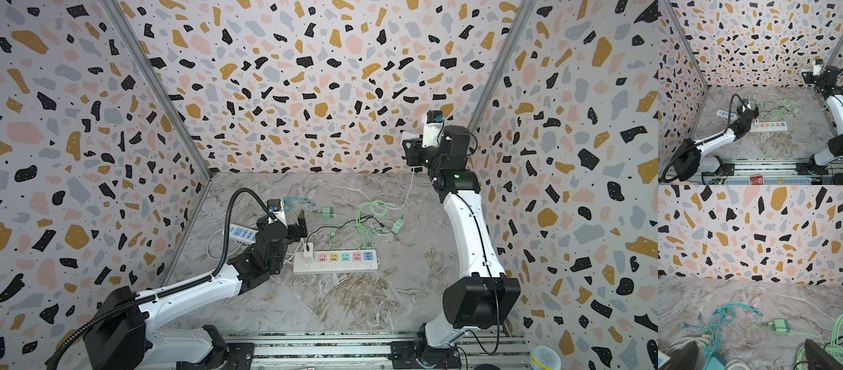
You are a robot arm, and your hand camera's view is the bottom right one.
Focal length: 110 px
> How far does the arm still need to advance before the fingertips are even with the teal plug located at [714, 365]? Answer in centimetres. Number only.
7.8
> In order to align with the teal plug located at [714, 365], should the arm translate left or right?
left
